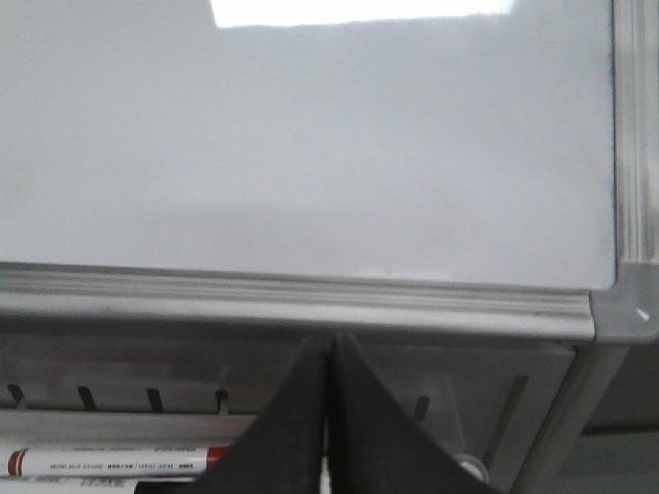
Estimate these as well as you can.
- pixel (54, 236) → pixel (317, 99) length (cm): 11.5
- pixel (54, 236) depth value (cm): 19.4
- more remote of pixel (440, 424) and pixel (633, 224): pixel (440, 424)
